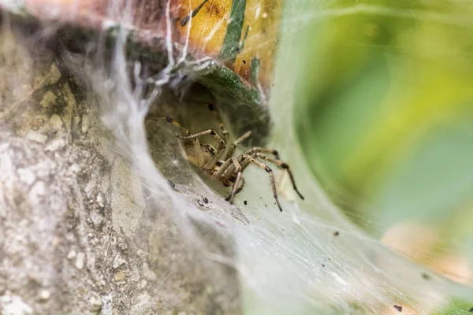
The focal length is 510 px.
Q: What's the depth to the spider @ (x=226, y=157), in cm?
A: around 11.4 cm
